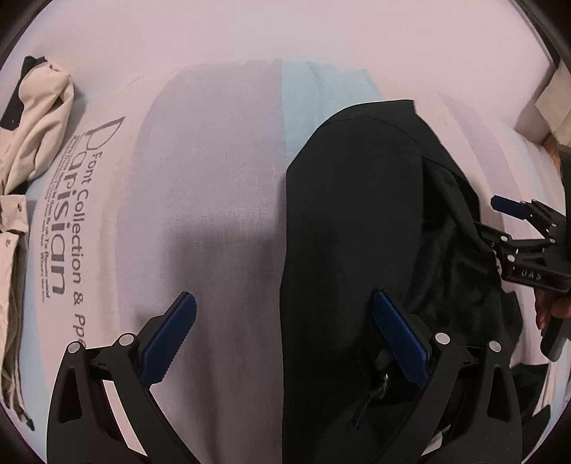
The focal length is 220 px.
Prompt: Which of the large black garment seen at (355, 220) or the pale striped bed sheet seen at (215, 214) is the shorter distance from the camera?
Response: The large black garment

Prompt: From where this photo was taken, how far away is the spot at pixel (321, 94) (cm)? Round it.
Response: 21cm

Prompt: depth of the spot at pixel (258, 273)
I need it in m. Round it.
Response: 0.14m

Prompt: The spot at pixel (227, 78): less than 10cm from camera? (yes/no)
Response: No

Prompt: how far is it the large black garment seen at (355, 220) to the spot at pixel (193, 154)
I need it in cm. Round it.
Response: 14cm

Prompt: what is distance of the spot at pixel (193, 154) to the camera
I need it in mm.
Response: 165mm

